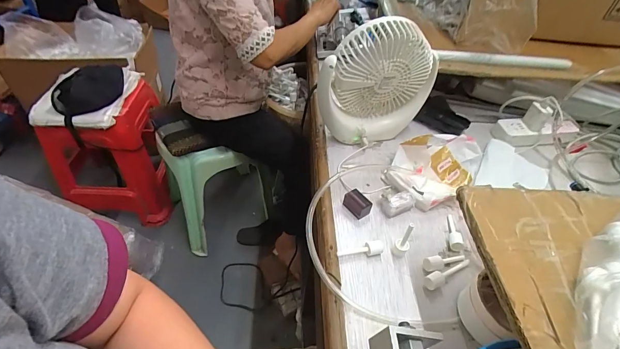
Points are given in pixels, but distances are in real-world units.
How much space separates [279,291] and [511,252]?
915 millimetres

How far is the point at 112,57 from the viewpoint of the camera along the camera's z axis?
1297mm

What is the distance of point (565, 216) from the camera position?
1.165ft

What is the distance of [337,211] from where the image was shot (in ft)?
1.69

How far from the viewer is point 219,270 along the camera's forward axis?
3.985 feet

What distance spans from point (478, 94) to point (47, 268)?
2.739ft

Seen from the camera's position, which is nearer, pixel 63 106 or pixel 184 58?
pixel 184 58

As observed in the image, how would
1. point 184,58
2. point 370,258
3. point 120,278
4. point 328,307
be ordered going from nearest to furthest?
point 120,278, point 328,307, point 370,258, point 184,58

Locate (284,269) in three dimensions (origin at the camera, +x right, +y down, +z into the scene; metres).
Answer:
(-0.089, 0.328, 1.169)

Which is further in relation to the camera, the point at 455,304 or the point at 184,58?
the point at 184,58

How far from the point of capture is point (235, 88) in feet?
2.99

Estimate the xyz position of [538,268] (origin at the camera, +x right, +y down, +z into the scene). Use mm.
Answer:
(206, 85, 306)

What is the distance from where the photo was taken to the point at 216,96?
888 millimetres

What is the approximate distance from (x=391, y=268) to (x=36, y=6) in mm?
1877

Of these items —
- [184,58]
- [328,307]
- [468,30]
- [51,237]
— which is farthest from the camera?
[184,58]

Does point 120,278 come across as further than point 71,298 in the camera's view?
Yes

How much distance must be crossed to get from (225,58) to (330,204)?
52.5 centimetres

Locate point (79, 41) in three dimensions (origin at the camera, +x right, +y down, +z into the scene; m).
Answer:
(-0.972, -0.558, 1.434)

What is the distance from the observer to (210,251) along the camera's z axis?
1.25m

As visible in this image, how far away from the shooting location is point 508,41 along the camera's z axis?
66.4 centimetres

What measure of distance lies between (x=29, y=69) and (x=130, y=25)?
410mm

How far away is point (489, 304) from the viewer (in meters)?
0.42

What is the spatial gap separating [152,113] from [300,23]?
0.60 meters
